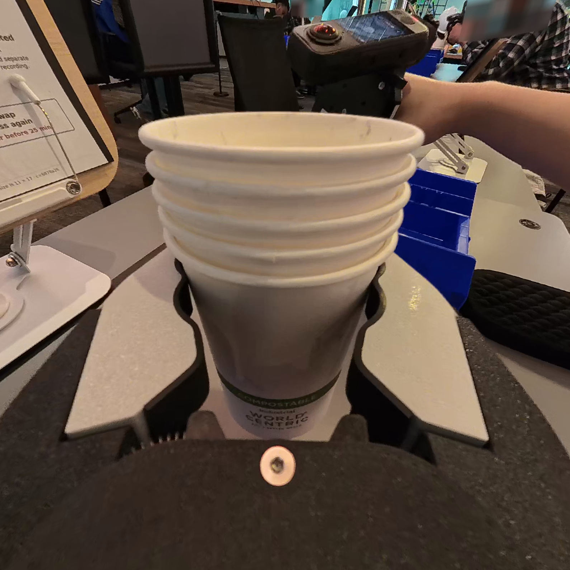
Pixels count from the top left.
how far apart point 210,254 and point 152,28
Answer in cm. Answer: Approximately 86.8 cm.
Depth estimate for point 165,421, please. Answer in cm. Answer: Approximately 6.9 cm.
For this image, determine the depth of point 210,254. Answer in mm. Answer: Approximately 80 mm.
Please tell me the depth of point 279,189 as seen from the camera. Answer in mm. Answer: Approximately 63 mm.
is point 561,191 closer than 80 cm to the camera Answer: No.
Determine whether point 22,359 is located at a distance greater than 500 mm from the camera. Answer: No.
